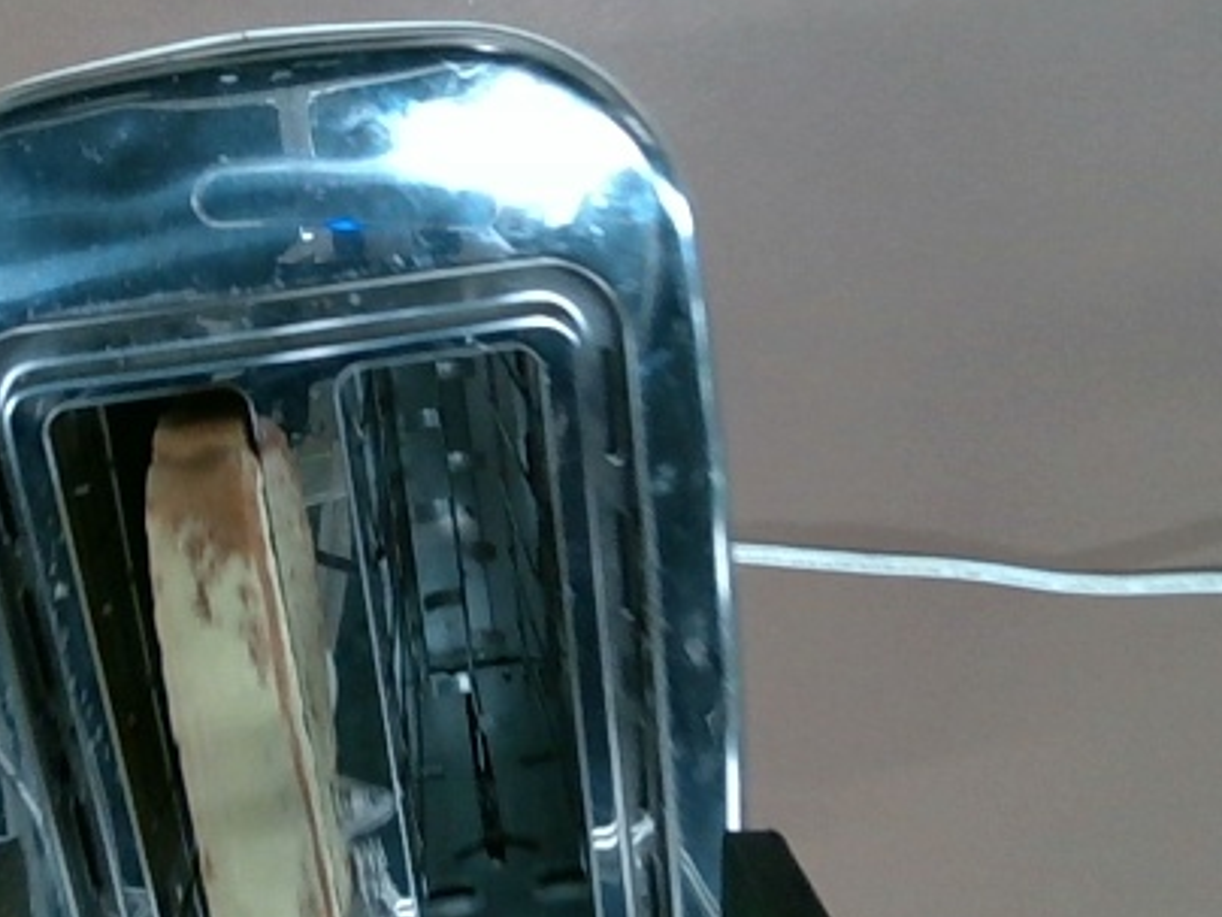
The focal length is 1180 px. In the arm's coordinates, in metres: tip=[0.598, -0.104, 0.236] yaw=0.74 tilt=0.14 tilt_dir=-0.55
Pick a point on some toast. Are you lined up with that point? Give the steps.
Toast: pixel (255, 724)
Spot straight below the gripper: (382, 661)
Error right in the picture ≈ -0.021 m
Error up in the picture ≈ 0.004 m
Picture right, in the arm's axes = (cos(yaw), sin(yaw)) = (cos(0.74), sin(0.74)) = (0.738, 0.674)
Picture up, in the arm's axes = (-sin(yaw), cos(yaw)) = (-0.674, 0.738)
Move = error right × picture right + error up × picture up = -0.021 × (0.738, 0.674) + 0.004 × (-0.674, 0.738) = (-0.018, -0.011) m
Target = tip + move = (0.598, -0.104) + (-0.018, -0.011) = (0.580, -0.115) m
Distance to move = √((-0.018)² + (-0.011)²) = 0.021 m
Lined up (within 0.02 m)? 0.021 ≥ 0.02, so no
